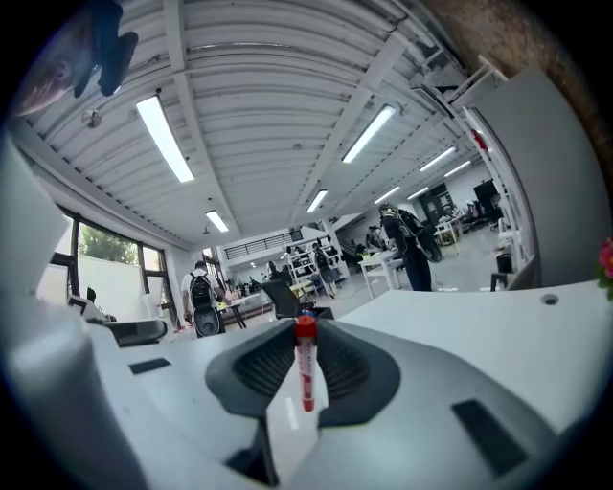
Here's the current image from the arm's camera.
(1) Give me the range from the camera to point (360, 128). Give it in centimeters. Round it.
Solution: From the lens, point (360, 128) is about 206 cm away.
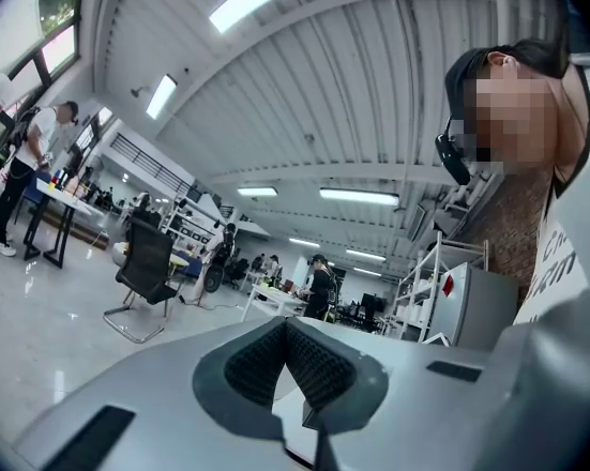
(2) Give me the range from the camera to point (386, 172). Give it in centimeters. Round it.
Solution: From the lens, point (386, 172) is about 205 cm away.
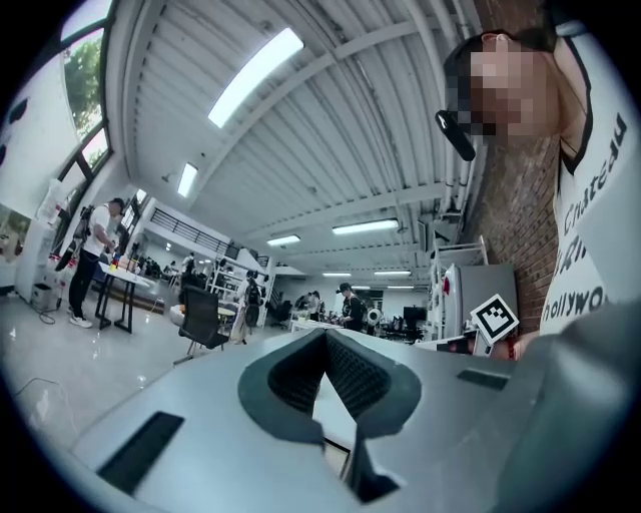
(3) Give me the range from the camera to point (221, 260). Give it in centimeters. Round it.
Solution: From the lens, point (221, 260) is about 380 cm away.
